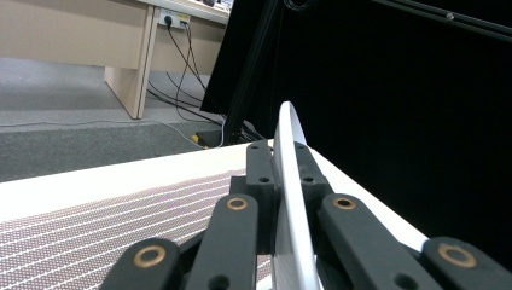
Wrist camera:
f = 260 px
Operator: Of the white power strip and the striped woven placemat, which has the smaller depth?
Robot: Closer: the striped woven placemat
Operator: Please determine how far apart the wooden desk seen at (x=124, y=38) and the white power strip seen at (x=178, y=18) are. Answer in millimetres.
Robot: Roughly 296 millimetres.
